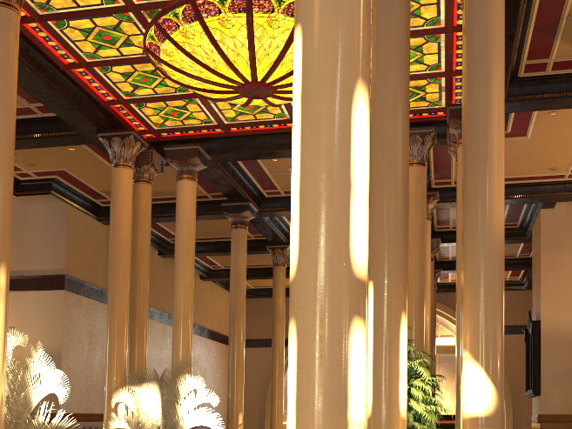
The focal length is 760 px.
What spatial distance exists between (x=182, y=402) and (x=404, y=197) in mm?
6658

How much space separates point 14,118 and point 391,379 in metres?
4.69

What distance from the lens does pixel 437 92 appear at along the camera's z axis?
12.1 metres

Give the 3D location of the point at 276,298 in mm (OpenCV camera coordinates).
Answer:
(-239, 2226, 20346)

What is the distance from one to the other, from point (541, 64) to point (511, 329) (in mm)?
17784

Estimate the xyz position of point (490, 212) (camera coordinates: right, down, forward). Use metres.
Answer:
(1.75, -0.01, 6.60)

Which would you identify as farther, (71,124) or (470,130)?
(71,124)

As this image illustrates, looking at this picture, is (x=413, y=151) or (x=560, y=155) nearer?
(x=413, y=151)

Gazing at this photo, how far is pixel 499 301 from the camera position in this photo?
21.1 ft

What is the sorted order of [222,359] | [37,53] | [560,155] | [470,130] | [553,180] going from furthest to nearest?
[222,359] → [553,180] → [560,155] → [37,53] → [470,130]

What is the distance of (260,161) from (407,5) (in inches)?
317

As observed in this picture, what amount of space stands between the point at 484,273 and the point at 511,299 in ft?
73.1

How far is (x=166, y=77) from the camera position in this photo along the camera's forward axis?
11261mm

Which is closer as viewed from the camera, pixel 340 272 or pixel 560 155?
pixel 340 272

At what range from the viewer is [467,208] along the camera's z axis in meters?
6.72

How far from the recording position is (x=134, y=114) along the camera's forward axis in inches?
508

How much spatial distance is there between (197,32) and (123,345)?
507 centimetres

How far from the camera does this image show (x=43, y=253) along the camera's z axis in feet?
55.2

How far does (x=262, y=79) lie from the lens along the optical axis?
34.2 ft

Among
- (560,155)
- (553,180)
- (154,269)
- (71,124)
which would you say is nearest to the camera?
(71,124)

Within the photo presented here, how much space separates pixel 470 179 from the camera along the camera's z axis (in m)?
6.75

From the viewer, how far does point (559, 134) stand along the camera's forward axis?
1376 cm

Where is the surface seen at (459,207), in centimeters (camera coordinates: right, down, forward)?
(259, -9, 1158)
